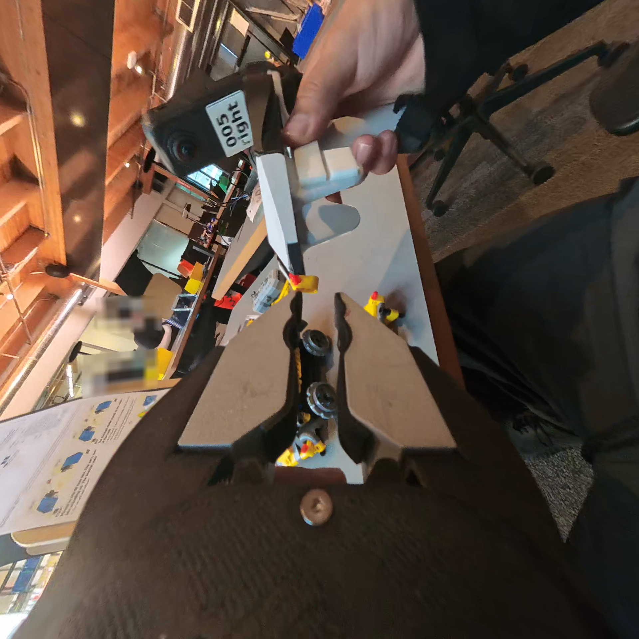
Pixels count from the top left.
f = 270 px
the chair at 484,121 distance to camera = 38.8 inches
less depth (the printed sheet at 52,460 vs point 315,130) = Point 315,130
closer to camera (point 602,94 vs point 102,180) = Point 602,94
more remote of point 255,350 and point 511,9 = Point 511,9
